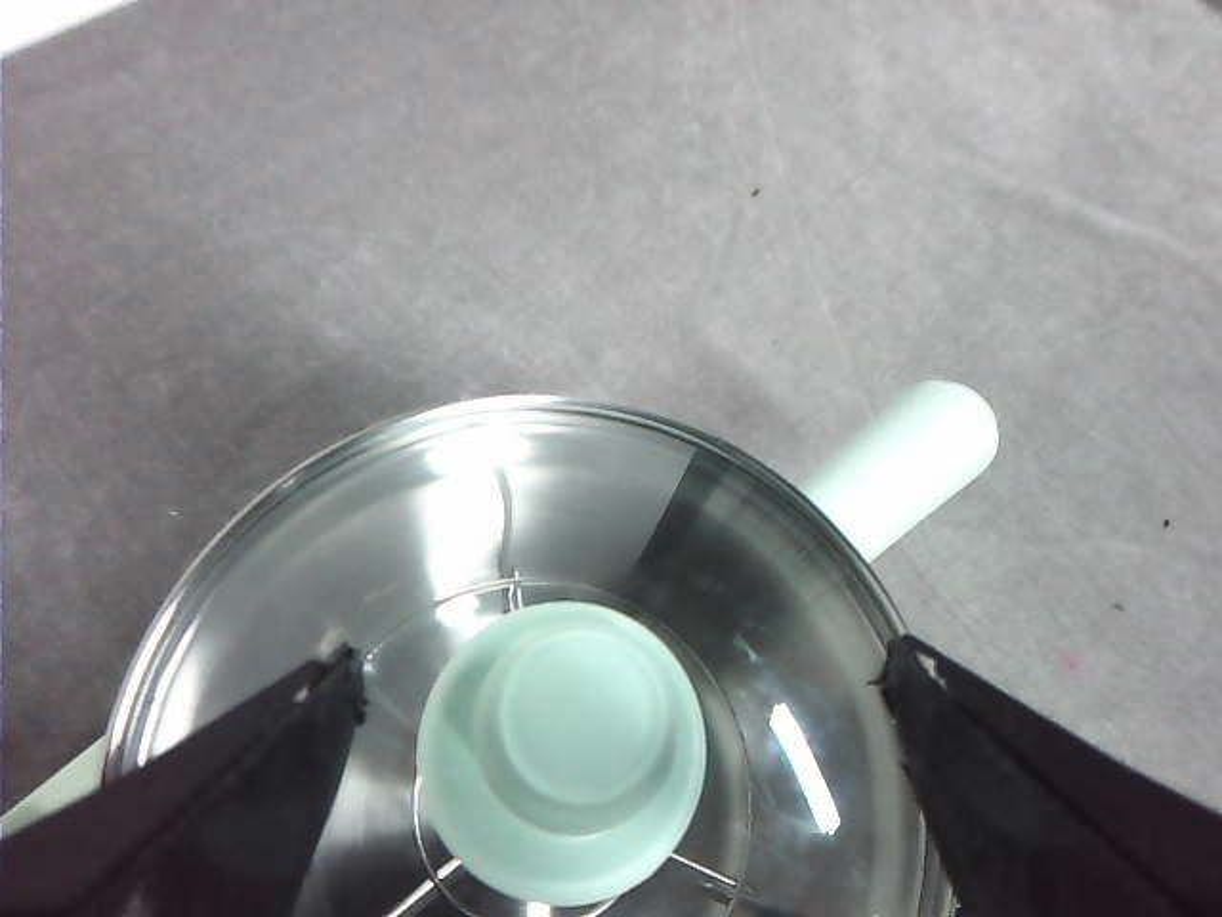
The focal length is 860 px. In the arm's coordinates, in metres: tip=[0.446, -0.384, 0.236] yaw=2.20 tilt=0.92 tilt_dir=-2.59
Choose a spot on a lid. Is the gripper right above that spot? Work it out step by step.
Lid: at (575, 518)
Going straight down, the gripper lands at: (624, 693)
Gap right in the picture ≈ -0.006 m
Gap up in the picture ≈ 0.060 m
Picture right, in the arm's axes = (cos(yaw), sin(yaw)) = (cos(2.20), sin(2.20)) = (-0.589, 0.808)
Picture up, in the arm's axes = (-sin(yaw), cos(yaw)) = (-0.808, -0.589)
Move = gap right · picture right + gap up · picture up = -0.006 · (-0.589, 0.808) + 0.060 · (-0.808, -0.589) = (-0.045, -0.040) m
New position = tip + move = (0.446, -0.384) + (-0.045, -0.040) = (0.401, -0.424) m
Length of the move = √((-0.045)² + (-0.040)²) = 0.060 m
Lined up (within 0.02 m)? 0.060 ≥ 0.02, so no
